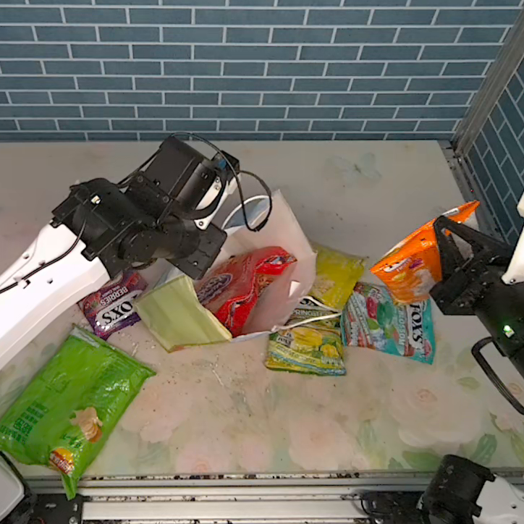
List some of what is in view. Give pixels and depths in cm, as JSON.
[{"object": "bright green snack packet", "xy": [60, 419], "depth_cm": 80.4}]
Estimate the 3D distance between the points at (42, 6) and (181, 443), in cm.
80.3
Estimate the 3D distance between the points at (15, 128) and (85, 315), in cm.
52.6
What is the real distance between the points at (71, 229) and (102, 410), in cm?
45.5
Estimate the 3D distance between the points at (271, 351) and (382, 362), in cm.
19.2
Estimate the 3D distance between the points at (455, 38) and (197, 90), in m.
0.531
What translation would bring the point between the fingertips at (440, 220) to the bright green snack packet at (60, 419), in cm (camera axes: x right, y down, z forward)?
-46.4, 31.3, 23.2
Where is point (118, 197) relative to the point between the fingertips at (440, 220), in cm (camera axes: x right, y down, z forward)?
-33.6, -2.6, -7.9
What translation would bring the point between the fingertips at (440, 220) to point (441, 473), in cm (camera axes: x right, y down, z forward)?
5.7, 33.4, 11.6
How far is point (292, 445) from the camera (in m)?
0.826
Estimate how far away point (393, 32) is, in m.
1.050
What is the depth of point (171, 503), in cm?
78.5
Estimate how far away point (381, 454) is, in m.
0.821
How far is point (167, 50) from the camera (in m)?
1.077
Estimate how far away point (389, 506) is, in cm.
76.0
